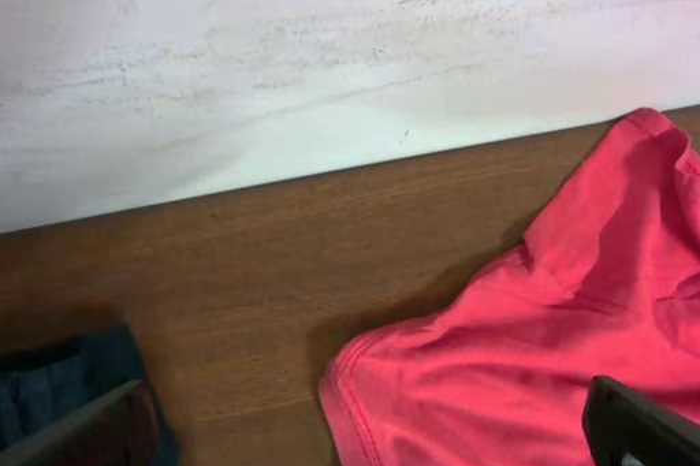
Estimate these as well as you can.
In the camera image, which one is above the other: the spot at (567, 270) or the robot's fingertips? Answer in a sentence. The spot at (567, 270) appears above the robot's fingertips in the camera image.
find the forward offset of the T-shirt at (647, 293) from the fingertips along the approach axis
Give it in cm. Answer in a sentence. The forward offset of the T-shirt at (647, 293) from the gripper's fingertips along the approach axis is 17 centimetres.
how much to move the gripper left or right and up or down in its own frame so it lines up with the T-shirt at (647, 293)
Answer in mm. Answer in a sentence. In the gripper frame, pointing the fingers straight at the T-shirt at (647, 293) calls for a shift of 177 millimetres to the right and 80 millimetres down.
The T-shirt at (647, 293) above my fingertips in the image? Yes.
